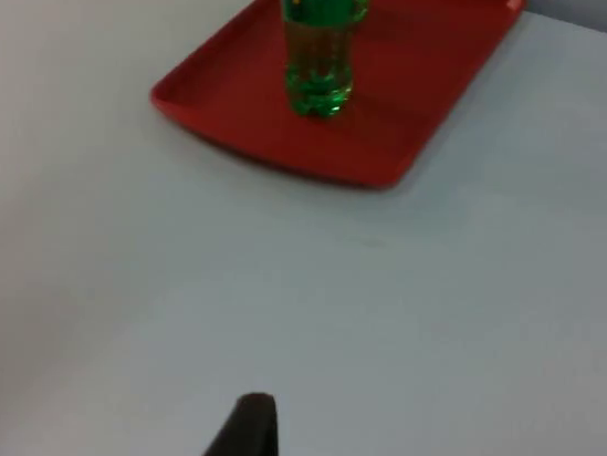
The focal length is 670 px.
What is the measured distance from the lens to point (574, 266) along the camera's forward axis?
0.487 metres

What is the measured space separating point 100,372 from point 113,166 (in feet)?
0.677

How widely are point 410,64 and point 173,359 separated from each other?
0.379m

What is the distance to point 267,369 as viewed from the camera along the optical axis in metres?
0.439

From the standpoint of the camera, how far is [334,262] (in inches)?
19.63

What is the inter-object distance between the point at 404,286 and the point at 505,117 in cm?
21.6

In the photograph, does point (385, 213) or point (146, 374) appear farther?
point (385, 213)

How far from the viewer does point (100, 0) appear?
0.778m

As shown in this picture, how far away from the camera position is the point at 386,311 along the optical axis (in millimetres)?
466

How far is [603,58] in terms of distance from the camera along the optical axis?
2.162 ft

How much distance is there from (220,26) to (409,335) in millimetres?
432

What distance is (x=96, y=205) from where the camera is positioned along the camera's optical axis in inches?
21.75

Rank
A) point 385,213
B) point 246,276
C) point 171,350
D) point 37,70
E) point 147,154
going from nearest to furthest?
point 171,350
point 246,276
point 385,213
point 147,154
point 37,70

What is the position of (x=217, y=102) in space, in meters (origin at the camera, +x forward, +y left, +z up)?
(0.637, 0.081, 0.117)

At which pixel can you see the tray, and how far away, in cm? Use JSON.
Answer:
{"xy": [418, 91], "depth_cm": 63.4}

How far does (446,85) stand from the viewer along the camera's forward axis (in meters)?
0.637

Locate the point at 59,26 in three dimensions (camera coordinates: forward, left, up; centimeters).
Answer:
(74.5, 26.4, 21.8)

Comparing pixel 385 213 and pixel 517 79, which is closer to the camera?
pixel 385 213
